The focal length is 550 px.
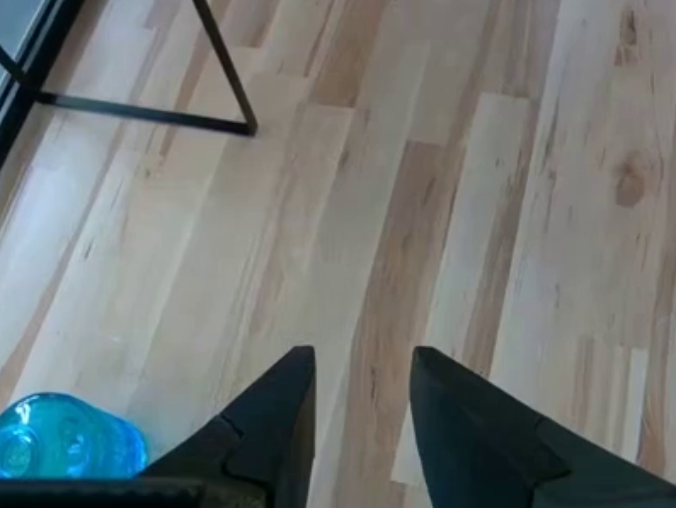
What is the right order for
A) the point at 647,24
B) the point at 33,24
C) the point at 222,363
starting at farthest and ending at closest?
the point at 33,24 > the point at 647,24 > the point at 222,363

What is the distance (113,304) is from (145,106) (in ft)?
0.551

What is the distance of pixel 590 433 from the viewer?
0.321m

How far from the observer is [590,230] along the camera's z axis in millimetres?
365

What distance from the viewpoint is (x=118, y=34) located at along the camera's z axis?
0.482 m

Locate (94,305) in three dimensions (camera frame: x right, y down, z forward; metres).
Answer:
(-0.176, 0.038, 0.391)

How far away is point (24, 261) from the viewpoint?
0.411 meters

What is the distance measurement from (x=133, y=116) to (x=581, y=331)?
370 mm

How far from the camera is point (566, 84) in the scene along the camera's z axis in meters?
0.407

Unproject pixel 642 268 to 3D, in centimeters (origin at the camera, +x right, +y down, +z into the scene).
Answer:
(19.2, 0.9, 35.2)

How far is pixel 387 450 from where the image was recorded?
1.086 ft

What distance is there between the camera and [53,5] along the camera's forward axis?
48.5cm

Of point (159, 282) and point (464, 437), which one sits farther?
point (159, 282)

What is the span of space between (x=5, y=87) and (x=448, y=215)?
0.378 metres

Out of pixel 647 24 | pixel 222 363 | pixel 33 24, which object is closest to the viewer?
pixel 222 363

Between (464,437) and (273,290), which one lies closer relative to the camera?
(464,437)

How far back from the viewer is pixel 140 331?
1.243 feet

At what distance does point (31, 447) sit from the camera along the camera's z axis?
27.0 cm

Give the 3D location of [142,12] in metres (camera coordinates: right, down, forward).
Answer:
(-0.174, -0.213, 0.488)

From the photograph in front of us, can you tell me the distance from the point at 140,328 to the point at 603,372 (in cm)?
30.2

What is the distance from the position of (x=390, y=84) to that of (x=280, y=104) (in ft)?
0.284

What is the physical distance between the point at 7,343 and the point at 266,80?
0.913ft

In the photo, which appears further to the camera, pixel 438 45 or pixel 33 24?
pixel 33 24
